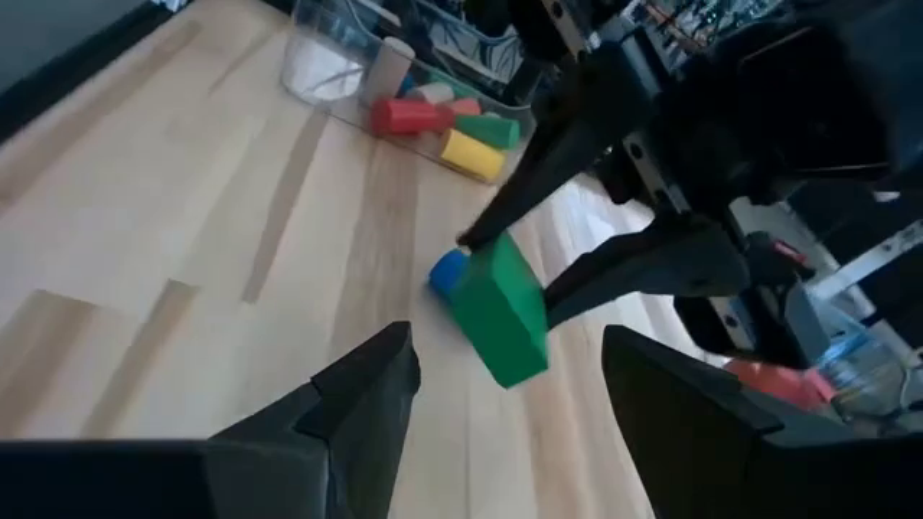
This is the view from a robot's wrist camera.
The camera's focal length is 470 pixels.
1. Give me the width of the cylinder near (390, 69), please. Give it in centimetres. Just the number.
3.0
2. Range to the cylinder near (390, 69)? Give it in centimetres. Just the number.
42.0
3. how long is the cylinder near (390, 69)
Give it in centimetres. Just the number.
6.2
